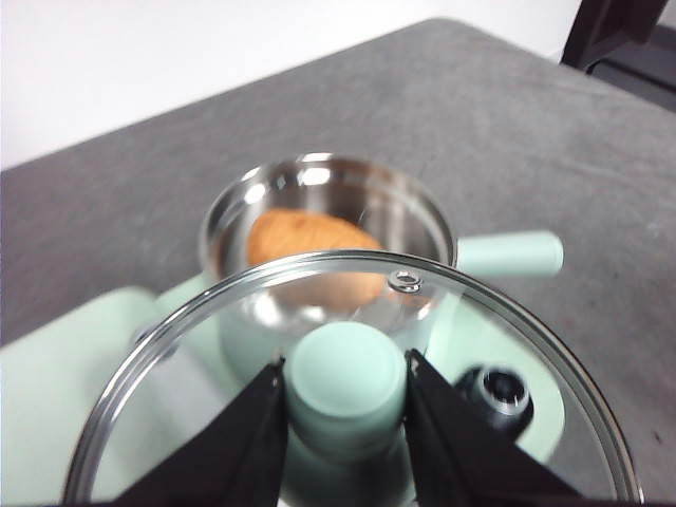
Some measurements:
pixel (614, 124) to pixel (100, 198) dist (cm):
67.1
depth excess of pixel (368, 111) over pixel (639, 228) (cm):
13.4
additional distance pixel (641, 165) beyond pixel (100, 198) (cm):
10.4
